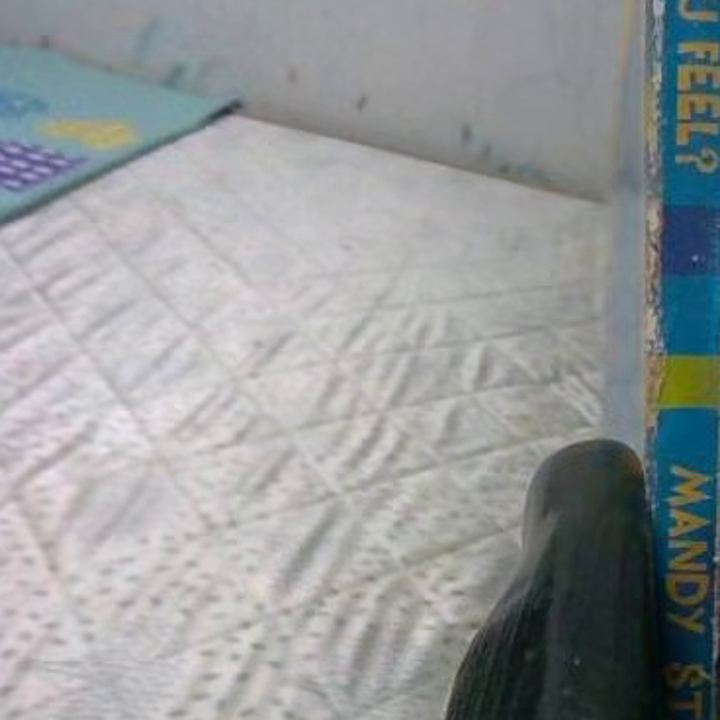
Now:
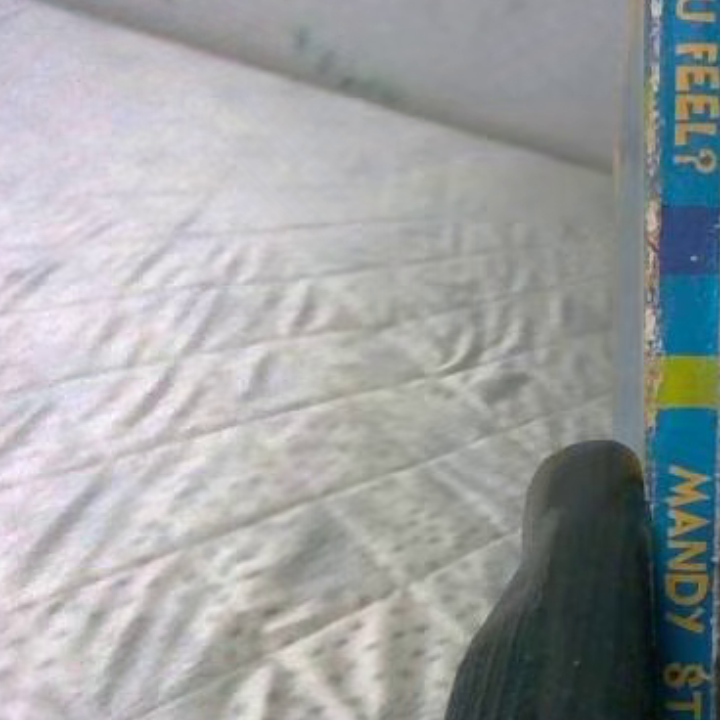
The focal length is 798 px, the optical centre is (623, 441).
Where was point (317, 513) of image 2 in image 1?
[505, 543]
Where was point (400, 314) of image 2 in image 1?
[562, 370]
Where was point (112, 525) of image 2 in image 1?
[345, 548]
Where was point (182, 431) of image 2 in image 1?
[393, 472]
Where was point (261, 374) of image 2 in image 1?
[452, 424]
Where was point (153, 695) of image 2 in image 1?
[387, 689]
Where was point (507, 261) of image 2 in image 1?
hidden
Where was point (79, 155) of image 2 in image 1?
[296, 244]
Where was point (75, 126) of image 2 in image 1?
[292, 220]
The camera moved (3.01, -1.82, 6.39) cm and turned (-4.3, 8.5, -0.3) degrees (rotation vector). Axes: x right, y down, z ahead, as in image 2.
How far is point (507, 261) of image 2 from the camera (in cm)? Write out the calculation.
Same point in image 1: hidden, so can't triangulate
Depth by eye ~ 100.0 cm
